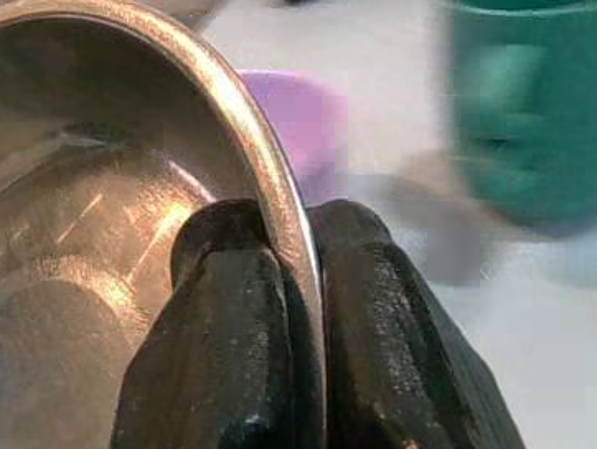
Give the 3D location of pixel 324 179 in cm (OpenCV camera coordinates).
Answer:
(0.9, -1.7, 24.5)

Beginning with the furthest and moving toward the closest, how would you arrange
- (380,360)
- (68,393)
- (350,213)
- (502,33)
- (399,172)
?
(399,172) → (502,33) → (68,393) → (350,213) → (380,360)

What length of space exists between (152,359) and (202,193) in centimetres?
7.0

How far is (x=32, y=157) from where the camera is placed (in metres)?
0.16

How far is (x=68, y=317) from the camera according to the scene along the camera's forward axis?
0.472ft

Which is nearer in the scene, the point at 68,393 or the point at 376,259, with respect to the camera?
the point at 376,259

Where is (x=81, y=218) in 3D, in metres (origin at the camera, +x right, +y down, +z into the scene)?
(-0.050, -0.001, 0.150)

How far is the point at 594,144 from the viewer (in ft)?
0.83

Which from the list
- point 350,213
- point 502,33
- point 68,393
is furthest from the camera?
point 502,33

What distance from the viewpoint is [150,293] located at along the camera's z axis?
0.14 metres

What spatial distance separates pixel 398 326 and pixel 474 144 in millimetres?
201

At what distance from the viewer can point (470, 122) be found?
256 millimetres

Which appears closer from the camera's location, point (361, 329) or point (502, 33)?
point (361, 329)

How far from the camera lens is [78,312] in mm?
143

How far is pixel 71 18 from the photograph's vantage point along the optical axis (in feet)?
0.38

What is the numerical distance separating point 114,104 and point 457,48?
0.15 m

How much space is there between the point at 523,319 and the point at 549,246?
1.69 inches

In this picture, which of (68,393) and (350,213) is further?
(68,393)

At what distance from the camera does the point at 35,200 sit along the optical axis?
0.16 meters

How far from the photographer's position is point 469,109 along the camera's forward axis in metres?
0.26

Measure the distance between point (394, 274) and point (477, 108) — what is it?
18.4 centimetres

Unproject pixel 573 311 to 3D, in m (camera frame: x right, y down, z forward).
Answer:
(0.096, 0.030, 0.252)
